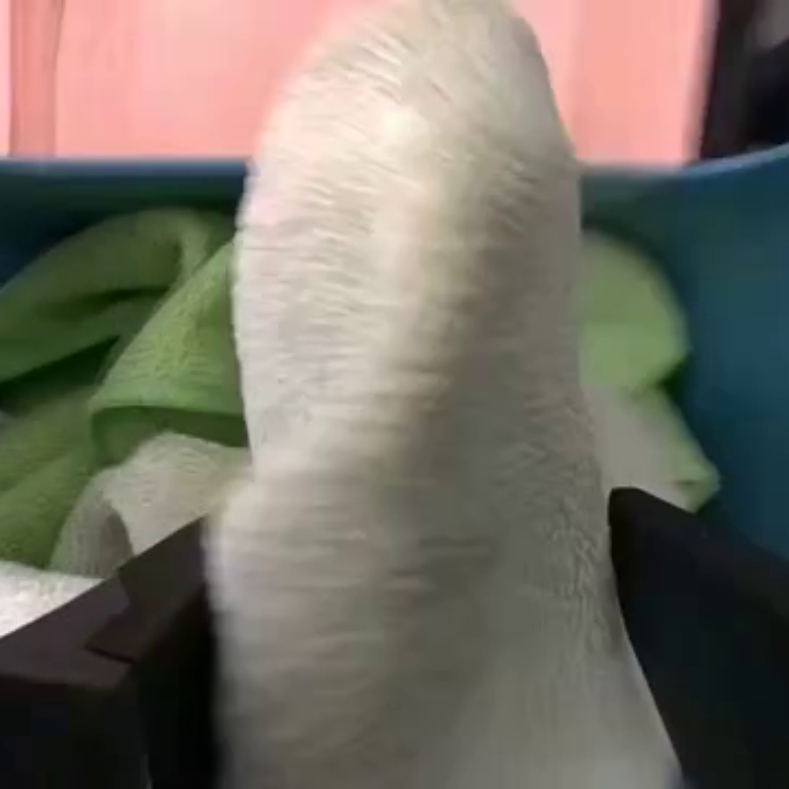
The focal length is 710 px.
measured fingertip distance to the pale towel seen at column 417, row 395: 0.040 metres
